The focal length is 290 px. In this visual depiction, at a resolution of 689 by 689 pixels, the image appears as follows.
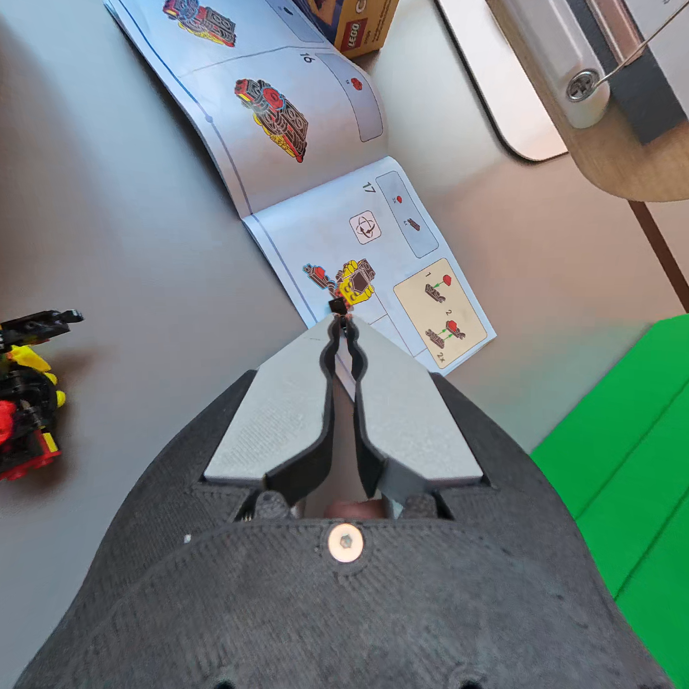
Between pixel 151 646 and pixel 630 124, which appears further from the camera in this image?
pixel 630 124

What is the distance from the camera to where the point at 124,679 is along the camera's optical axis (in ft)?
0.120

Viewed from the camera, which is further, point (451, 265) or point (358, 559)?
point (451, 265)

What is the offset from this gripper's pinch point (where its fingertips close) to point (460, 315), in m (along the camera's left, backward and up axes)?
(-0.074, -0.031, 0.004)

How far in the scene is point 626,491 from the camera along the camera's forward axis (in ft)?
0.406

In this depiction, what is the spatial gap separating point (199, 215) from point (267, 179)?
0.040m

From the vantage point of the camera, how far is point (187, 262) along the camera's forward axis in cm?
14.4

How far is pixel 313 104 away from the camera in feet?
0.491

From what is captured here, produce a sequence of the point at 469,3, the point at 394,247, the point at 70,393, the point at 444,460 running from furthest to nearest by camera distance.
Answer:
the point at 469,3, the point at 394,247, the point at 70,393, the point at 444,460

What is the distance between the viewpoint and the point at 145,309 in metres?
0.136

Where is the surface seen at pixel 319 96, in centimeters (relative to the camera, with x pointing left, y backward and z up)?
(1.3, -15.1, 13.0)

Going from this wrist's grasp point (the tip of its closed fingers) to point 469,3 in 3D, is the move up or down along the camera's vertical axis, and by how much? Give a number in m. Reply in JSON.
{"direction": "up", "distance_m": 0.241}

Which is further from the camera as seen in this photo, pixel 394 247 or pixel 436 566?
pixel 394 247

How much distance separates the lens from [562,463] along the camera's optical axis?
0.527 ft

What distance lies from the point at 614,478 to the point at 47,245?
0.907ft

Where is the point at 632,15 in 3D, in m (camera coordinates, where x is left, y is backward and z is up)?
(-0.126, -0.126, 0.143)

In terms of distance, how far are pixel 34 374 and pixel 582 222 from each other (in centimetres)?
34.4

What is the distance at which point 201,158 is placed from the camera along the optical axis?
0.152 metres

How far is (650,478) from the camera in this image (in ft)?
0.403

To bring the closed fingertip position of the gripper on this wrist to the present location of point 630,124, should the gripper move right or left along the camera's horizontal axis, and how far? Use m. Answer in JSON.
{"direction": "right", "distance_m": 0.140}

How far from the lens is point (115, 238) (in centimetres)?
13.6

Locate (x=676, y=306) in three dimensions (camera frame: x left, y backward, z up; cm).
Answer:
(-28.1, -24.5, 3.2)

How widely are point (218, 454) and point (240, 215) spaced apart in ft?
0.418

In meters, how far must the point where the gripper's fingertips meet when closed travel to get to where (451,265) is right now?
0.083

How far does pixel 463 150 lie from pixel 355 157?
8.9cm

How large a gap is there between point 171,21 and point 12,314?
0.158 metres

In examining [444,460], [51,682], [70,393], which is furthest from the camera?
[70,393]
